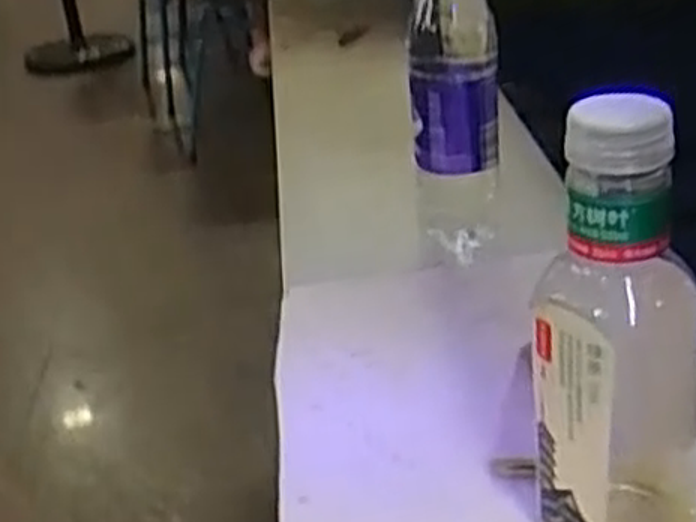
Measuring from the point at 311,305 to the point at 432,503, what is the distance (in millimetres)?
222

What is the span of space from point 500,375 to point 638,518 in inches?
5.35

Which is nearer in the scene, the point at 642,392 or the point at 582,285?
the point at 582,285

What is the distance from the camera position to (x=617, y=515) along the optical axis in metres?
0.485

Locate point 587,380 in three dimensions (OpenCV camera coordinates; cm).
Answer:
(9.6, 4.8, 43.3)

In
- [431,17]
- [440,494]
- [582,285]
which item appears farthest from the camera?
[431,17]

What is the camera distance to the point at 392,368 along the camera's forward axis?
65.2 cm

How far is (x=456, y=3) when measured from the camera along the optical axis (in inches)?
29.12

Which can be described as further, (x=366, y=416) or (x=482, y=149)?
(x=482, y=149)

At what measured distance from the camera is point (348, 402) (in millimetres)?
611

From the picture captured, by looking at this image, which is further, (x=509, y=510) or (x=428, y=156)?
(x=428, y=156)

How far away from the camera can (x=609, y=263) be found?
1.377 feet

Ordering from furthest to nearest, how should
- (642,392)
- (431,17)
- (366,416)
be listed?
(431,17), (366,416), (642,392)

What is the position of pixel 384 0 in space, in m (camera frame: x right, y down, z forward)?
(0.049, -0.345, 1.415)

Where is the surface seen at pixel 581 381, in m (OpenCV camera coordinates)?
(0.095, 0.049, 0.436)

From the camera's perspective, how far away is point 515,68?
122.1cm

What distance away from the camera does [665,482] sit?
0.503 m

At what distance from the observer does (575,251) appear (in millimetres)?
427

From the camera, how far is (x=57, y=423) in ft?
6.679

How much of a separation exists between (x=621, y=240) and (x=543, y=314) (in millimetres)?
47

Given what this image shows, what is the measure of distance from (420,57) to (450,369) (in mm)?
244

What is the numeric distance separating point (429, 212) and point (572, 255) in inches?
15.26

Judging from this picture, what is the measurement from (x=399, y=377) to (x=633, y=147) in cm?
27.1
